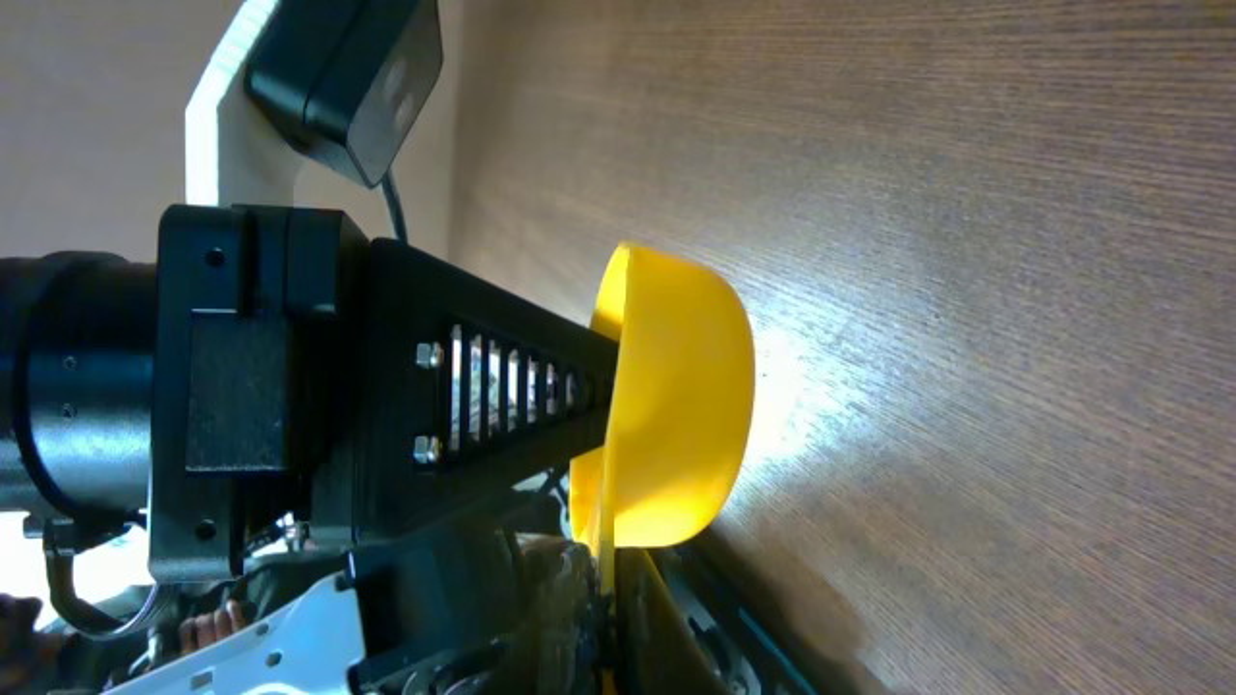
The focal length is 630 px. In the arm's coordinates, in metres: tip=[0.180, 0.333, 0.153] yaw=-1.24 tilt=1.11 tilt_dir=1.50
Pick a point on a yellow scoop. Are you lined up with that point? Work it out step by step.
Yellow scoop: pixel (653, 481)
Where the gripper would land, going straight down: (1128, 457)
Error right in the picture ~ -0.022 m
Error up in the picture ~ 0.007 m (measured in the arm's xy plane; from this camera angle, the point appears below the landing spot)
Picture right, in the arm's axes = (cos(yaw), sin(yaw)) = (cos(-1.24), sin(-1.24)) = (0.325, -0.946)
Picture up, in the arm's axes = (-sin(yaw), cos(yaw)) = (0.946, 0.325)
Move = error right * picture right + error up * picture up = -0.022 * (0.325, -0.946) + 0.007 * (0.946, 0.325) = (-0.001, 0.023) m
Goal = tip + move = (0.180, 0.333) + (-0.001, 0.023) = (0.179, 0.356) m
Distance to move = sqrt((-0.001)**2 + 0.023**2) = 0.023 m
Lined up (within 0.02 m)? 0.023 >= 0.02, so no
